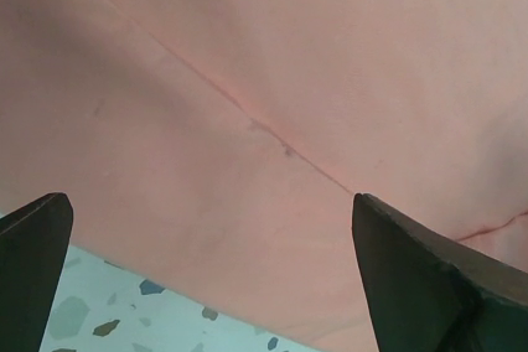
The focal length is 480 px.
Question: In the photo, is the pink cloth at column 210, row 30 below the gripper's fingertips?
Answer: no

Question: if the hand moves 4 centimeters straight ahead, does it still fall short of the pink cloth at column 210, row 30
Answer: yes

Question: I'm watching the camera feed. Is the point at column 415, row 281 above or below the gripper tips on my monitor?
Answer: below

